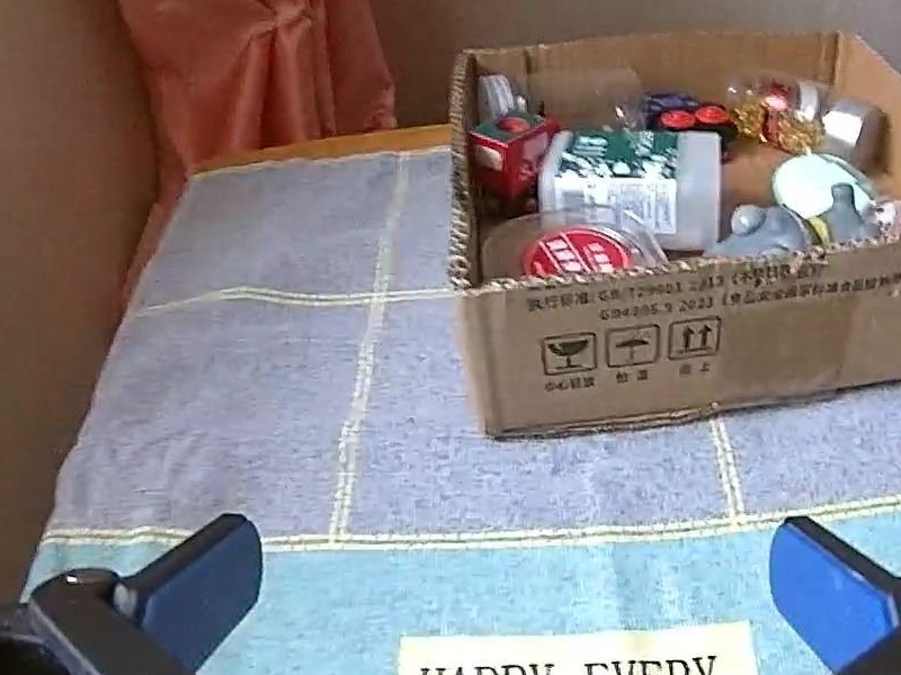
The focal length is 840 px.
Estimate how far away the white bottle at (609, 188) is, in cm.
38.3
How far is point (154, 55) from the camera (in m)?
0.745
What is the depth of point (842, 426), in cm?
33.7
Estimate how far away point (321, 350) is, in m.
0.397
